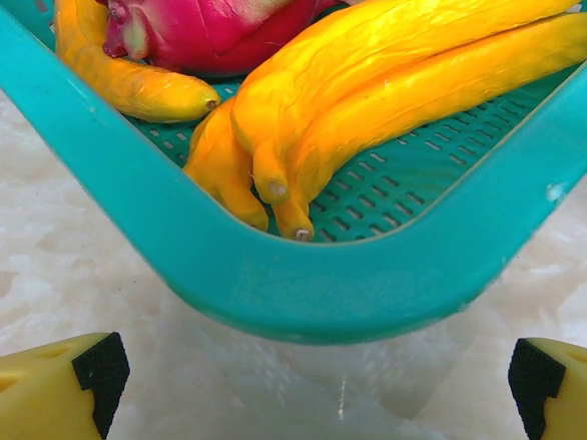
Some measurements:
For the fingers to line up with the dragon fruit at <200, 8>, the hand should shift 0.055 m to the left.
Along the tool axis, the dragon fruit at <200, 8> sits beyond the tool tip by 0.136 m.
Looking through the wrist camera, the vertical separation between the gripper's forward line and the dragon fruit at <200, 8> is 0.077 m up.
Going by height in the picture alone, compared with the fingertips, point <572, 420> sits lower.
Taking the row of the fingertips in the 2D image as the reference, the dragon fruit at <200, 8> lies above it.
